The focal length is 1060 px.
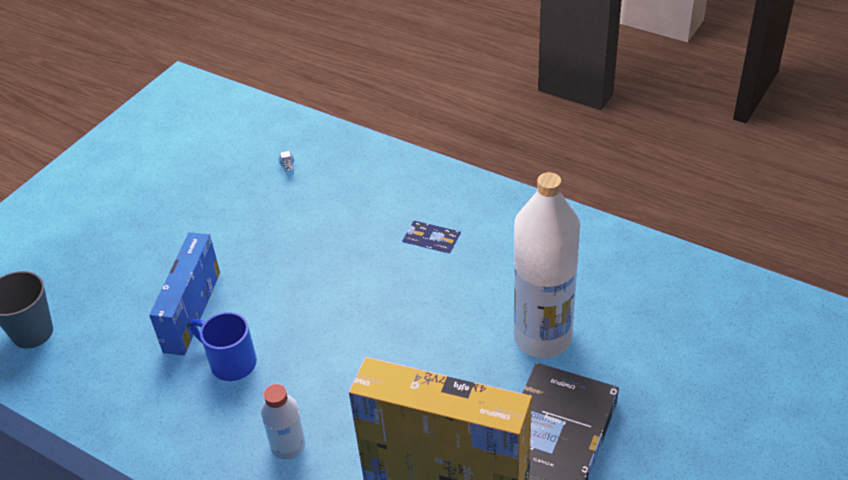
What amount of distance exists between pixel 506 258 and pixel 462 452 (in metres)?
0.565

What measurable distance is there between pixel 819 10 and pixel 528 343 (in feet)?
7.175

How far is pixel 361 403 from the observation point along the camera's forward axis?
1.191 meters

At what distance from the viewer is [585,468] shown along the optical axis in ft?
4.547

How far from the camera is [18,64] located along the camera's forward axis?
3282 mm

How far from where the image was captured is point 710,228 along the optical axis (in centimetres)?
262.2

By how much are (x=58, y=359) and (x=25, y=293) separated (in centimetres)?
11.9

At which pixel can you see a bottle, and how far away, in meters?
(545, 271), 1.432 meters

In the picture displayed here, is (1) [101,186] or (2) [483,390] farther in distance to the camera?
(1) [101,186]

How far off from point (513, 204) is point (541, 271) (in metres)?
0.379

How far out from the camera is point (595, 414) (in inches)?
56.89

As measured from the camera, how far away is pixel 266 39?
10.852 feet

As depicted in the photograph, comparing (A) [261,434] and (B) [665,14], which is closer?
(A) [261,434]

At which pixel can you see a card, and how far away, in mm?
(431, 237), 1752 mm

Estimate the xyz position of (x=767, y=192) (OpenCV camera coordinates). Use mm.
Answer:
(874, -121, 2702)

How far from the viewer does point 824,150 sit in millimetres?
2804

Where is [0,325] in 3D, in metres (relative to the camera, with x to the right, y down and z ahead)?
(-0.633, 0.128, 1.587)

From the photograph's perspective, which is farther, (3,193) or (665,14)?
(665,14)

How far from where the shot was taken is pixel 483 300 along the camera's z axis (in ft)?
5.410
